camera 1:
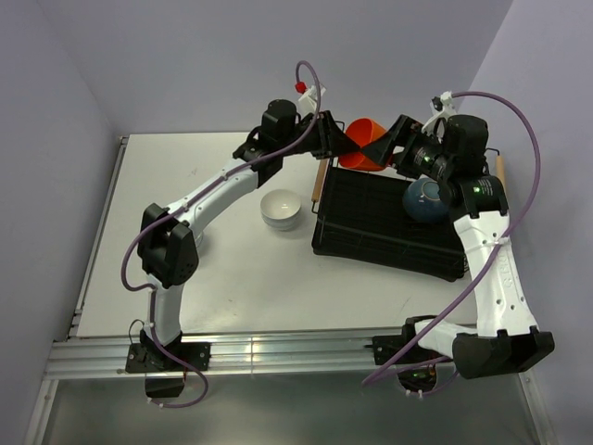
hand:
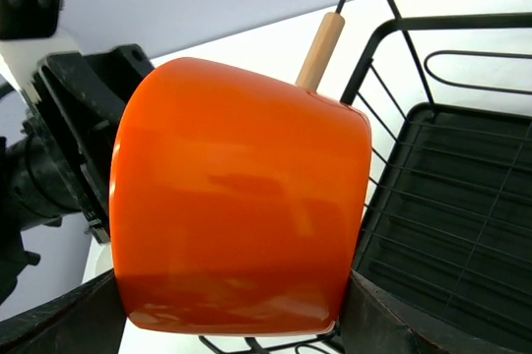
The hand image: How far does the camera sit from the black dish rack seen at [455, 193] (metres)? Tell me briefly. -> Looks like 0.406 metres.
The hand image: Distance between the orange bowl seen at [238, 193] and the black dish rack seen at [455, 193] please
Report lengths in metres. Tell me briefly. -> Just about 0.368 metres.
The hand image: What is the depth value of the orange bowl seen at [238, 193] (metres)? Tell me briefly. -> Looks like 0.115 metres.
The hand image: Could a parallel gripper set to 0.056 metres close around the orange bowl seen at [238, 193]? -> no
